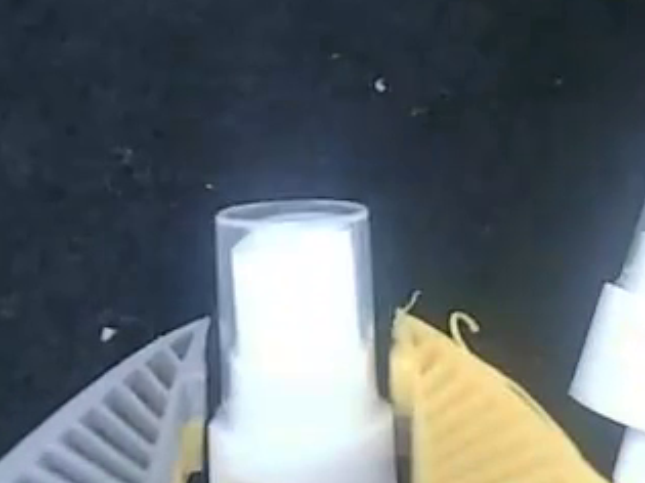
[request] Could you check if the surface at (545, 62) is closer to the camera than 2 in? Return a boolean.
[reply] false
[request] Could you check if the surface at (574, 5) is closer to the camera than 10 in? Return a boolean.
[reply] true
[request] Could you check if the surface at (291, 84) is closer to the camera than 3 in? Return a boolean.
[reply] false
